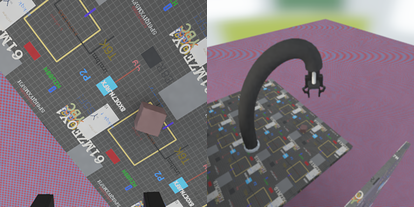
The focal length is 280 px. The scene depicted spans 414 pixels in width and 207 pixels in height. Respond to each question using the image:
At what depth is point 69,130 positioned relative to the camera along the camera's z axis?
49.2 centimetres

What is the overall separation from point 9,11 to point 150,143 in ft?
1.03

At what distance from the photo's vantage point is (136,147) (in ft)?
1.62

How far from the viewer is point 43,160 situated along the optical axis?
1.51 metres

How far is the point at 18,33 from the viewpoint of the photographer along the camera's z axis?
45.2 centimetres

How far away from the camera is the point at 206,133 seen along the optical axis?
0.48m

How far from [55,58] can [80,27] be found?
63 mm

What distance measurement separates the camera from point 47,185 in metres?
1.55

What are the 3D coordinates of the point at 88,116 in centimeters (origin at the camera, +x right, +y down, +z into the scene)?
(-2.4, 2.3, 48.4)

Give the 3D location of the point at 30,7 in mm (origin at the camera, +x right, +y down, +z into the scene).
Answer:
(-112, -147, 440)

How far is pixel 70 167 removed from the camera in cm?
150.9

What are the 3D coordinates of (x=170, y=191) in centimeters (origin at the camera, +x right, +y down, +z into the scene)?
(12.3, 16.1, 51.5)

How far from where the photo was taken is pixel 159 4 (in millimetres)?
427

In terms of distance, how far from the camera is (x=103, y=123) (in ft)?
1.59
